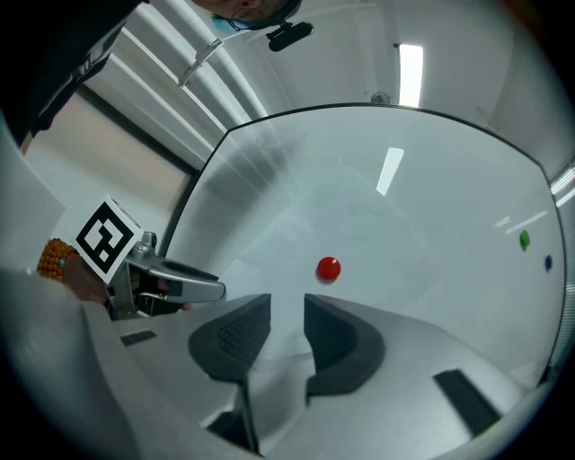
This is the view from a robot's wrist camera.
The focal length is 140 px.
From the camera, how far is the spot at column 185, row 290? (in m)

Close to 0.129 m.

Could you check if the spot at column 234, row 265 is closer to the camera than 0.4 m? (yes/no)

Yes.

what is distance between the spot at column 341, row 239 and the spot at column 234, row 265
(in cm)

Approximately 18.4 cm.

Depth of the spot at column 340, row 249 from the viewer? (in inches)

Its depth is about 6.7 in.

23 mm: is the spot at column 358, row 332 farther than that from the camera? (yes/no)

Yes.

